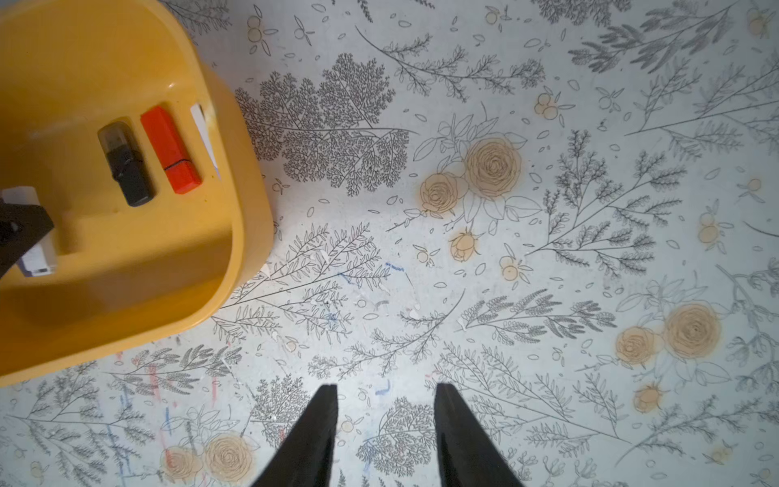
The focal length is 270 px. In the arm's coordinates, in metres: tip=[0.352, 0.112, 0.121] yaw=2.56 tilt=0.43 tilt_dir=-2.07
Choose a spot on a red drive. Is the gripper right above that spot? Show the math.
Red drive: pixel (158, 122)
Going straight down, the gripper lands at: (392, 311)
Gap right in the picture ≈ -0.162 m
Gap up in the picture ≈ 0.123 m
Picture right, in the arm's axes = (cos(yaw), sin(yaw)) = (cos(2.56), sin(2.56)) = (-0.836, 0.549)
Picture up, in the arm's axes = (-sin(yaw), cos(yaw)) = (-0.549, -0.836)
Move = gap right * picture right + gap up * picture up = -0.162 * (-0.836, 0.549) + 0.123 * (-0.549, -0.836) = (0.068, -0.192) m
Target = tip + move = (0.352, 0.112) + (0.068, -0.192) = (0.420, -0.080) m
Distance to move = sqrt(0.068^2 + (-0.192)^2) = 0.204 m
Lined up (within 0.02 m)? 0.204 >= 0.02, so no
